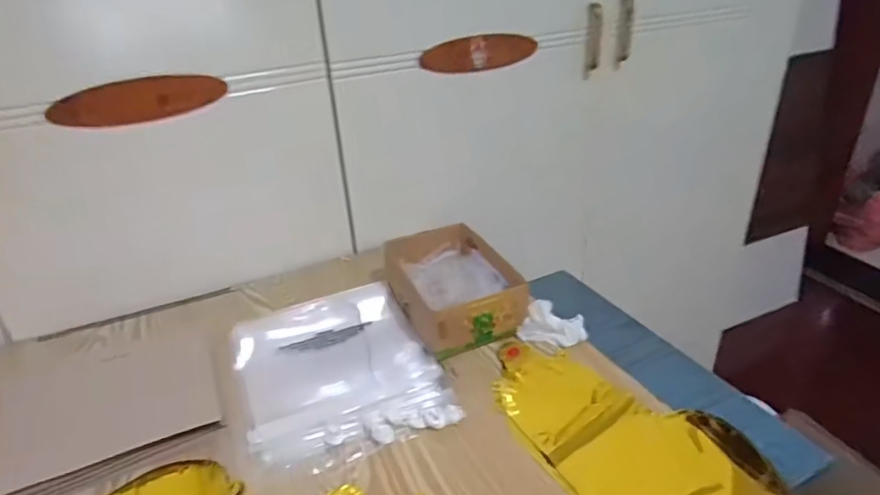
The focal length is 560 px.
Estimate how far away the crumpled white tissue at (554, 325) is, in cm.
66.0
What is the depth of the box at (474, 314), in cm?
70.6
